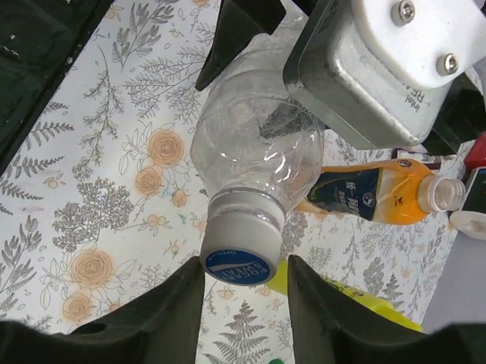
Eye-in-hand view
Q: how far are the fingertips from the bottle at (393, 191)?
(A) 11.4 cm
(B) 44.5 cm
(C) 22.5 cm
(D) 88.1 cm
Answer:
(C) 22.5 cm
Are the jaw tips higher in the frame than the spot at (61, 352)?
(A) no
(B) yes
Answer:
(B) yes
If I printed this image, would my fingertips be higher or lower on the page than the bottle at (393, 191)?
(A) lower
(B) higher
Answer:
(A) lower
